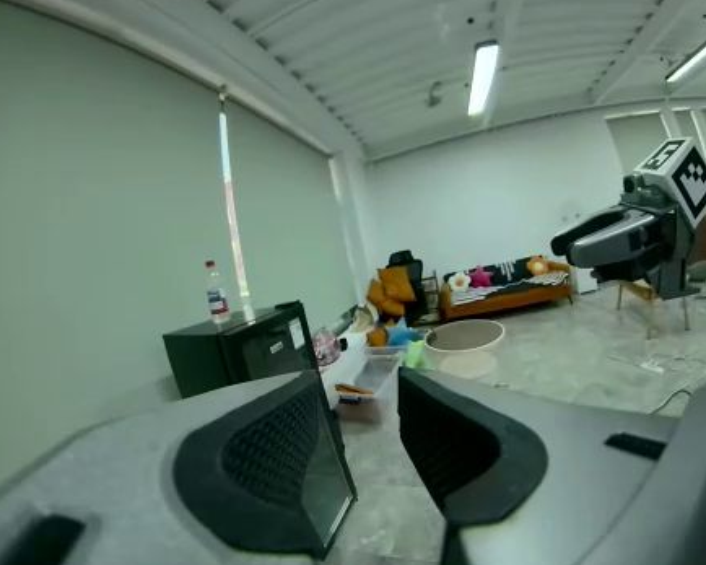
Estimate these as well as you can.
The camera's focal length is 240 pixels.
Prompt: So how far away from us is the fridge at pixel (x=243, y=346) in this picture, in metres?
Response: 0.688 m

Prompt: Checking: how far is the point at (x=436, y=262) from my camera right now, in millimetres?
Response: 3695 mm

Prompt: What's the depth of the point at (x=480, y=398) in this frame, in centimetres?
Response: 7.1 cm

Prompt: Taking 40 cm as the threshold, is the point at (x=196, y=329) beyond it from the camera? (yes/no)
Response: Yes

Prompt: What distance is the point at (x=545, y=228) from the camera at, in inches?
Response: 118.7 in

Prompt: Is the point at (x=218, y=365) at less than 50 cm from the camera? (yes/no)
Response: No

